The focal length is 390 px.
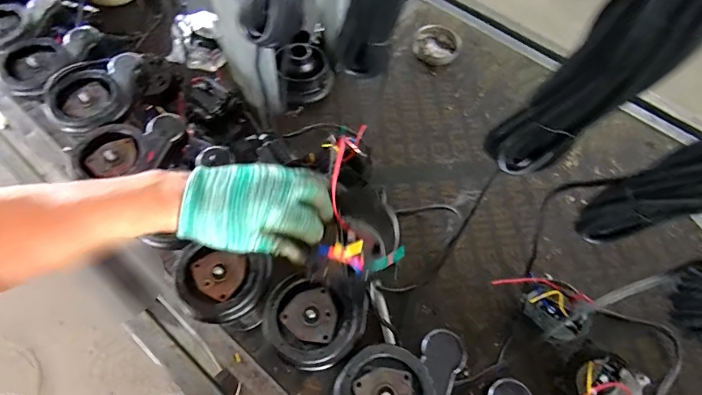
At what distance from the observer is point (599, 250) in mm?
727

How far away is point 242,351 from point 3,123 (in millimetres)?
1165

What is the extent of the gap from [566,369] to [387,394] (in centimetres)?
33.7

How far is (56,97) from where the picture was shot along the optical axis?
2.024 feet

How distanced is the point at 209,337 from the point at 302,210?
391 millimetres

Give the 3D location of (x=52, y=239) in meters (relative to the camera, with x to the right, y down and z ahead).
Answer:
(-0.256, 0.036, 0.332)

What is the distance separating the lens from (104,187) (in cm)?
35.3

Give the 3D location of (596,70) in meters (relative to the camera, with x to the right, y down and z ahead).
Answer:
(0.172, -0.089, 0.271)

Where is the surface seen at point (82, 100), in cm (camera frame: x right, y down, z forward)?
(-42.3, -15.3, 60.8)

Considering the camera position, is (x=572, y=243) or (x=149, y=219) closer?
(x=149, y=219)

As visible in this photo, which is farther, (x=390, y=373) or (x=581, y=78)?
(x=390, y=373)

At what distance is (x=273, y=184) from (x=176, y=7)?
876 mm

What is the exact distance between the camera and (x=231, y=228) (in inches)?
13.68

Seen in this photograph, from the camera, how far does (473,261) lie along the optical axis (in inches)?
27.79

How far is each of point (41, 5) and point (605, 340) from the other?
1.171m

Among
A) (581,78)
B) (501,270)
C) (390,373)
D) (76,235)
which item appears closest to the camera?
(581,78)

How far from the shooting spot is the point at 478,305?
0.673 m

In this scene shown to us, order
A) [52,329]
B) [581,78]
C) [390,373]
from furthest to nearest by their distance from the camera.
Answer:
[52,329] > [390,373] > [581,78]

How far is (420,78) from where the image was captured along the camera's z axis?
0.903m

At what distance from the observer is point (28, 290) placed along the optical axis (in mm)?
1402

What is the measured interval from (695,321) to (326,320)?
1.190 ft

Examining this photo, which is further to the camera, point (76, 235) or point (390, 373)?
point (390, 373)

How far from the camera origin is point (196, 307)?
48.3 cm
